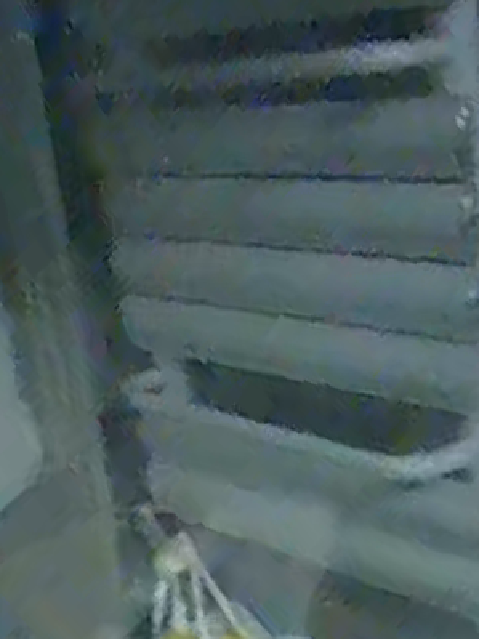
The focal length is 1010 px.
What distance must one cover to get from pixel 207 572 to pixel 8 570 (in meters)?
0.221

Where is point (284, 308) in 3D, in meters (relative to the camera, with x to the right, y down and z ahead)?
(0.041, -0.010, 0.921)

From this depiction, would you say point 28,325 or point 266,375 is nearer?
point 266,375

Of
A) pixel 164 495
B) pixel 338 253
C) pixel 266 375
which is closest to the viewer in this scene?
pixel 338 253

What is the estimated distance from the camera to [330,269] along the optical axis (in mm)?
871

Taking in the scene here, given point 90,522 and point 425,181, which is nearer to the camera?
point 425,181

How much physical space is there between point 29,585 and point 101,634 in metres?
0.098

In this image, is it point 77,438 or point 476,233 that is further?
point 77,438

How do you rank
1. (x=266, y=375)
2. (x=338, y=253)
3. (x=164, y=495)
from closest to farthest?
(x=338, y=253) → (x=266, y=375) → (x=164, y=495)

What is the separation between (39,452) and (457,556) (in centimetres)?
48.4

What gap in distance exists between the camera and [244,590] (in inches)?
43.58

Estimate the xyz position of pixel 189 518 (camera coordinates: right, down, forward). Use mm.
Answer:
(-53, 214, 1093)

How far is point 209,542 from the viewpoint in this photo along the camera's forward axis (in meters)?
1.109

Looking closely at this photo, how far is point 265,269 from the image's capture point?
0.910m

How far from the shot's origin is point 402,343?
0.853 metres

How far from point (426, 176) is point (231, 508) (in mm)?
460

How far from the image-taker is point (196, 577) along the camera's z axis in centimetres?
112.2

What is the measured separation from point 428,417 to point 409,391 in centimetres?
2.8

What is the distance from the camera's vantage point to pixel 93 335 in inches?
41.45

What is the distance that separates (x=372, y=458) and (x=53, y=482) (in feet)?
1.276

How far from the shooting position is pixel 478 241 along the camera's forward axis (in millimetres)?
769

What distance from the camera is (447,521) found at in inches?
35.86

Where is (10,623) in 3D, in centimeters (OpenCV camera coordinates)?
(-25.4, 33.8, 113.8)
